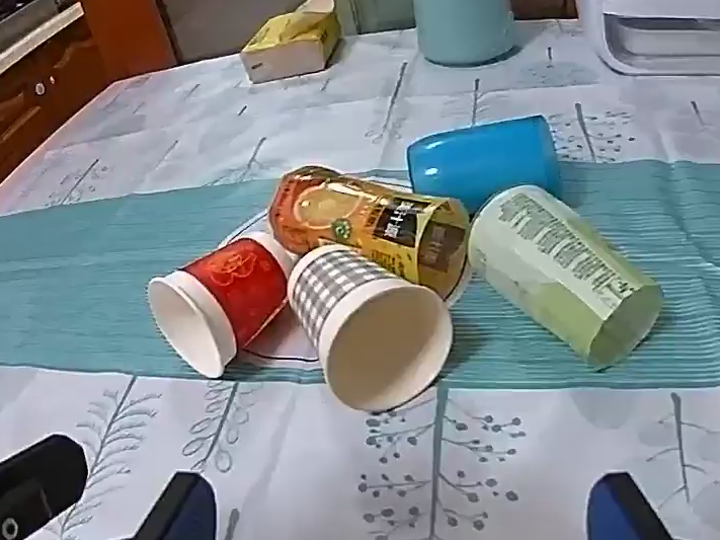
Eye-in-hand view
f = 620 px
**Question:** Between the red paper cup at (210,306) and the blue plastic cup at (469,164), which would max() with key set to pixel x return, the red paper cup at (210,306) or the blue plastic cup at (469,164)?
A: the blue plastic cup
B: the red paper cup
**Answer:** A: the blue plastic cup

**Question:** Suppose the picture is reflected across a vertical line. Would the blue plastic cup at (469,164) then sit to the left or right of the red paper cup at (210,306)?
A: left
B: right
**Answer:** A: left

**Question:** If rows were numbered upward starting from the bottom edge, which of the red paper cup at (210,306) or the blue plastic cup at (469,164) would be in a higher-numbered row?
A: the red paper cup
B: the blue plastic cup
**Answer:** B: the blue plastic cup

